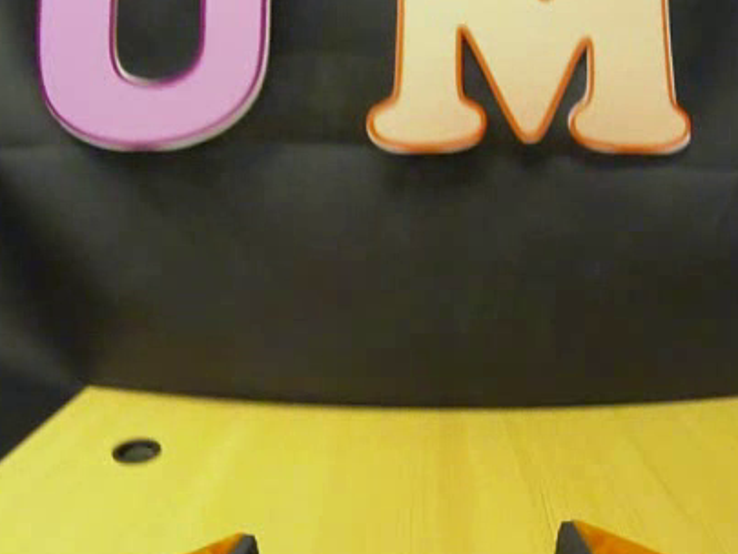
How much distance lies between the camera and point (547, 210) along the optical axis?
0.550m

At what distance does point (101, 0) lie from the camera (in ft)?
1.531

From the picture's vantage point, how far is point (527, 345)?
606 mm

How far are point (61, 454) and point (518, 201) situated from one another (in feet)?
1.909

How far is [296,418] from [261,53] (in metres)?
0.453

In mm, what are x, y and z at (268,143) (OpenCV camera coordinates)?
(-94, -141, 524)

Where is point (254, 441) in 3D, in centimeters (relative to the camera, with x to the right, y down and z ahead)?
(-12.9, 20.6, 61.4)

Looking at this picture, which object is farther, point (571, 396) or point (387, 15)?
point (571, 396)

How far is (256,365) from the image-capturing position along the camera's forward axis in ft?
2.046

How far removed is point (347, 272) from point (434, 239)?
0.310ft

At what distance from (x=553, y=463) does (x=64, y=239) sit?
0.591 meters

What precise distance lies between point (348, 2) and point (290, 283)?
0.314 m

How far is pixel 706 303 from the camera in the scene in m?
0.570

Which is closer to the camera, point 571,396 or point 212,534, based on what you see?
point 212,534

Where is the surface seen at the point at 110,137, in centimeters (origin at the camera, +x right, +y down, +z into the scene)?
(-25.2, -15.3, 51.2)

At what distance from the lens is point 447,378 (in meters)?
0.626

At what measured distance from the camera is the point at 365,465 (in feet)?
1.897

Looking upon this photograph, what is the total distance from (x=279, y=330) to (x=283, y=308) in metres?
0.029

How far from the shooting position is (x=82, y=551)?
42.0 centimetres

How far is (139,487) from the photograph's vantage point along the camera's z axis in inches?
20.65
